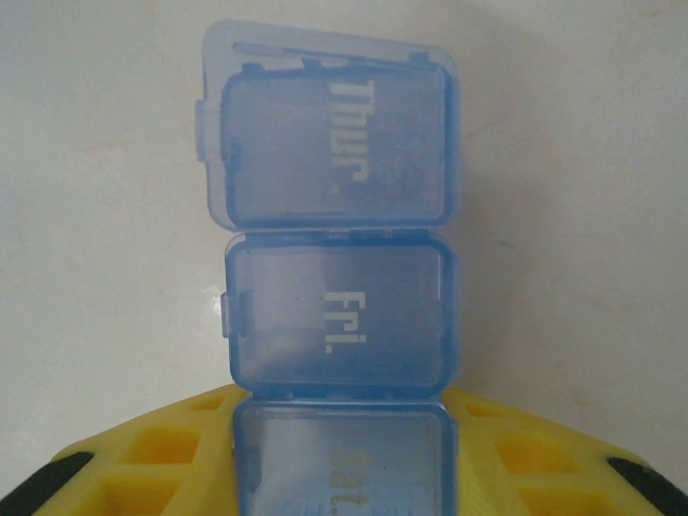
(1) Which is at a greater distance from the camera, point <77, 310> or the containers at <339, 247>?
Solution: point <77, 310>
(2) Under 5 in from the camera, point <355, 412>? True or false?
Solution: true
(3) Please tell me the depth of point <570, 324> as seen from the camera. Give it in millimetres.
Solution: approximately 90 mm
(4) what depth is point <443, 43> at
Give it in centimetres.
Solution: approximately 9.3 cm
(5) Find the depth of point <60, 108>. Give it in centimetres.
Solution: approximately 12.8 cm
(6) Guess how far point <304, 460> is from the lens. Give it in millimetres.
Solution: approximately 73 mm
